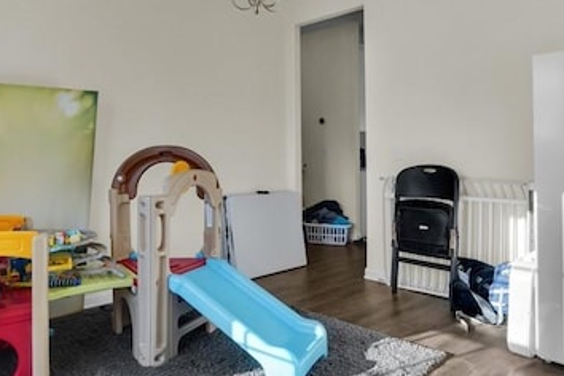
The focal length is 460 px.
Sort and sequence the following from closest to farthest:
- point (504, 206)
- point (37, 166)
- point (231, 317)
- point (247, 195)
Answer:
point (231, 317) < point (37, 166) < point (504, 206) < point (247, 195)

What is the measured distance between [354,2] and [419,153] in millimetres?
1553

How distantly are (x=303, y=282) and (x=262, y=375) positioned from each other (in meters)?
1.74

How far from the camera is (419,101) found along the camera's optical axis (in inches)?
156

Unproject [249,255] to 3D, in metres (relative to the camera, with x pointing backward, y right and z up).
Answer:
(-4.34, -0.32, -0.62)

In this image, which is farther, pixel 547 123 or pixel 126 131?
pixel 126 131

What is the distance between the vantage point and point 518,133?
3.45 m

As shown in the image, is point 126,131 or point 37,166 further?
point 126,131

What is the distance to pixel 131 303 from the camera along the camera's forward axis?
105 inches

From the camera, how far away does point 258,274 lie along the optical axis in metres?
4.38

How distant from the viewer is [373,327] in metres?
3.22

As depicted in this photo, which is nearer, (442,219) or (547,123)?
(547,123)

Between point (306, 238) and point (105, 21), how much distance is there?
3536 millimetres

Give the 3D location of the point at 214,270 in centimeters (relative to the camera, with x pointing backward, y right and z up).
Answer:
(-289, -43, -50)

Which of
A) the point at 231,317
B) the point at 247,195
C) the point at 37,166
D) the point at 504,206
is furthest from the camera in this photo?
the point at 247,195

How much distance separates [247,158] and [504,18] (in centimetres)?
243

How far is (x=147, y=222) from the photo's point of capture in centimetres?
251

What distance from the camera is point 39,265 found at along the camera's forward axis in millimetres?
2165

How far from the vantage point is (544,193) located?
2673 mm

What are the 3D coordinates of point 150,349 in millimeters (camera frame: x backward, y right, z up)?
(-2535, -728, -878)

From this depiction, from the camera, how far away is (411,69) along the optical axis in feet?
13.1

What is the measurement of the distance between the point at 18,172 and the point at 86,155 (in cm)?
47

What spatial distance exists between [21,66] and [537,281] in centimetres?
346
